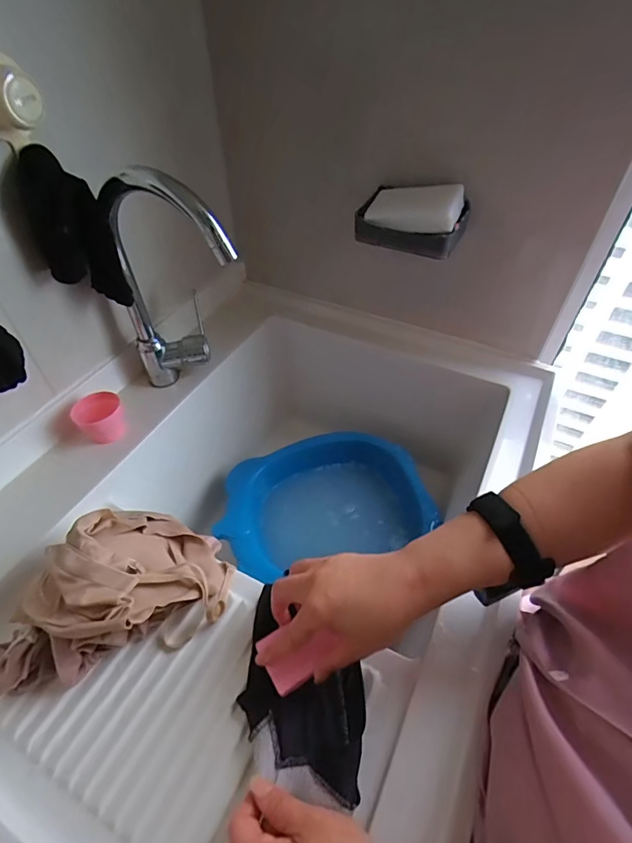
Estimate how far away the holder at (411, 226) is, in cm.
56.9
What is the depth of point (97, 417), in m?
0.547
